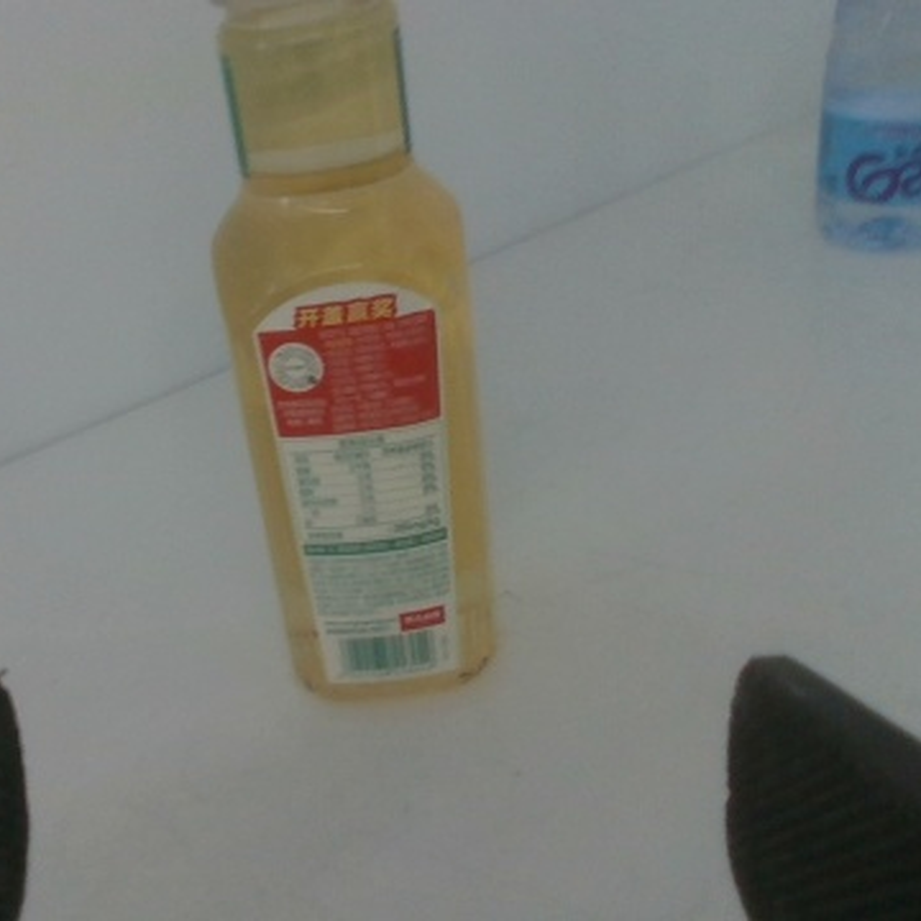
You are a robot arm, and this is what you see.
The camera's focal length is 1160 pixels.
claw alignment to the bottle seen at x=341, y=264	Left 0.2 cm and up 2.2 cm.
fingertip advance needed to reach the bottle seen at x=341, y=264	14.9 cm.
